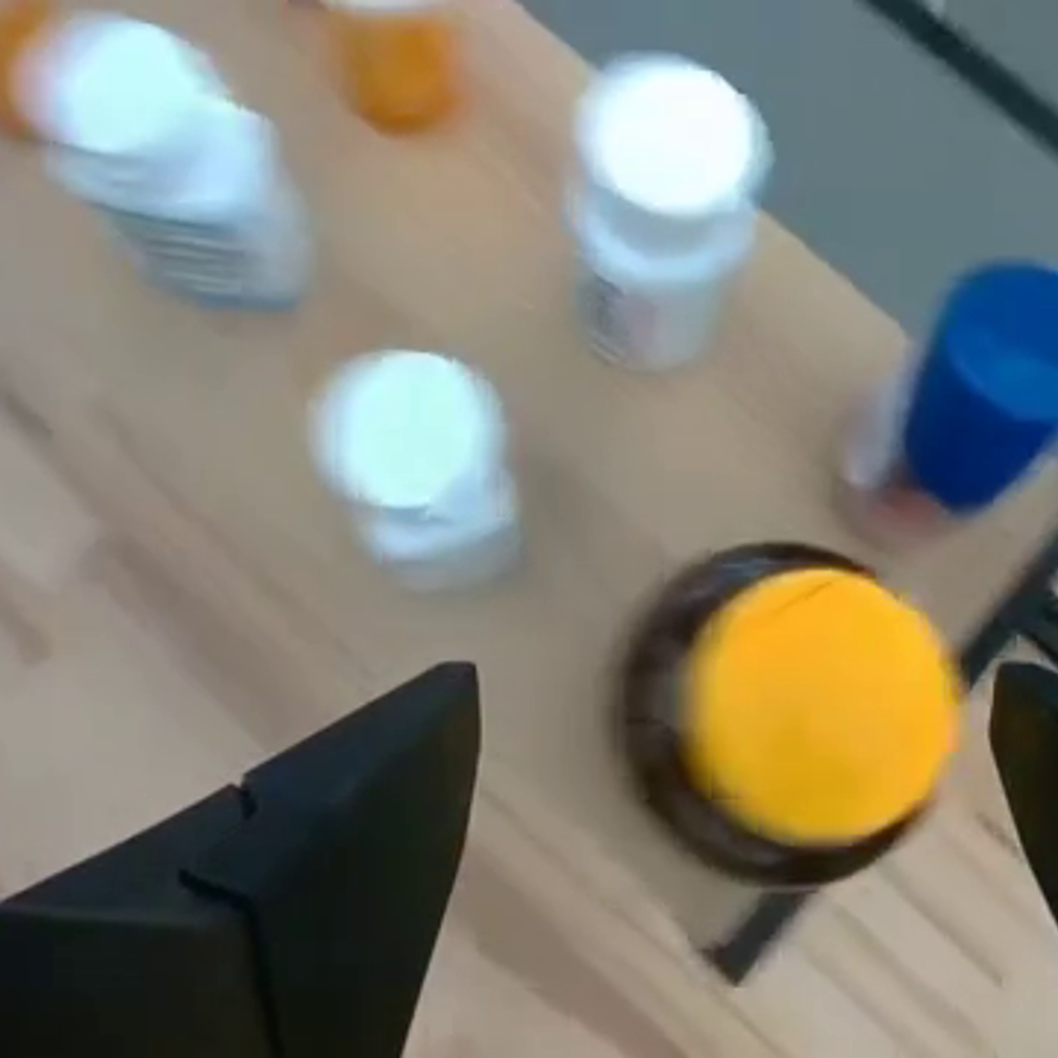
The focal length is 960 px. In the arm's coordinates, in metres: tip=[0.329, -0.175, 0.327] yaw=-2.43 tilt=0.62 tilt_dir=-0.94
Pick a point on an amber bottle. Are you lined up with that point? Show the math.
Amber bottle: pixel (809, 706)
Spot straight below the gripper: (702, 723)
Error right in the picture ≈ 0.018 m
Error up in the picture ≈ 0.003 m
Picture right, in the arm's axes = (cos(yaw), sin(yaw)) = (cos(-2.43), sin(-2.43)) = (-0.757, -0.653)
Picture up, in the arm's axes = (-sin(yaw), cos(yaw)) = (0.653, -0.757)
Move = error right * picture right + error up * picture up = 0.018 * (-0.757, -0.653) + 0.003 * (0.653, -0.757) = (-0.012, -0.014) m
Target = tip + move = (0.329, -0.175) + (-0.012, -0.014) = (0.317, -0.189) m
Distance to move = sqrt((-0.012)^2 + (-0.014)^2) = 0.018 m
Lined up (within 0.02 m)? 0.018 < 0.02, so yes
